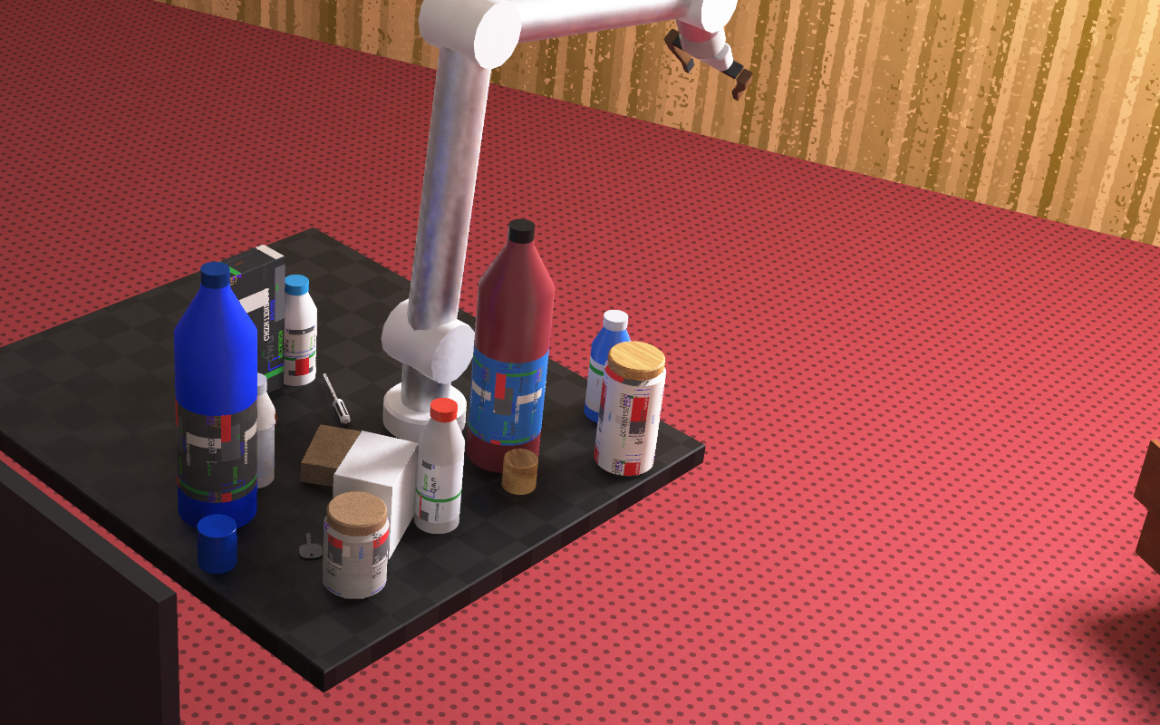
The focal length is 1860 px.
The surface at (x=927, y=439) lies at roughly 383 cm from the camera.
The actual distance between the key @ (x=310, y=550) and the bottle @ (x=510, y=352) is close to 32 cm.
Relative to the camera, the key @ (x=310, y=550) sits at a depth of 205 cm.
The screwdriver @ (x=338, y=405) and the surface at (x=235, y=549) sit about 32 cm from each other.
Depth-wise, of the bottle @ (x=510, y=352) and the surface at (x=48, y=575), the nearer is the surface at (x=48, y=575).
